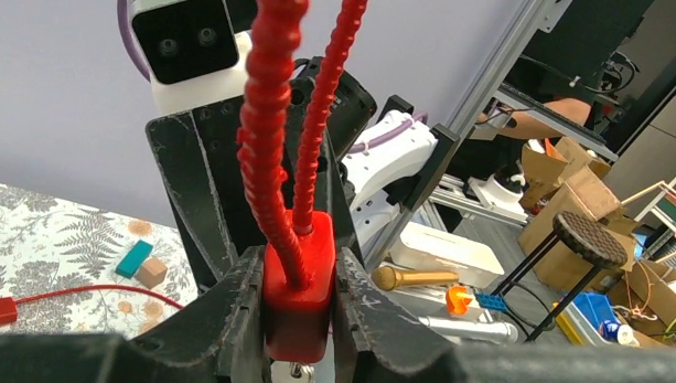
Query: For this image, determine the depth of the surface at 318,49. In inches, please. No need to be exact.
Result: 28 in
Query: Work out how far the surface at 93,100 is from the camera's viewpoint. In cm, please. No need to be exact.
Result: 72 cm
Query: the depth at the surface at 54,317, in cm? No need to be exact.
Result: 59 cm
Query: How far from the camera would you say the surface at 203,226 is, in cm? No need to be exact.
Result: 19 cm
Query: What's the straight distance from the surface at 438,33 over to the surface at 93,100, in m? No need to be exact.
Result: 0.55 m
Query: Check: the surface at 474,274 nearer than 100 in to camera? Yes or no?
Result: yes
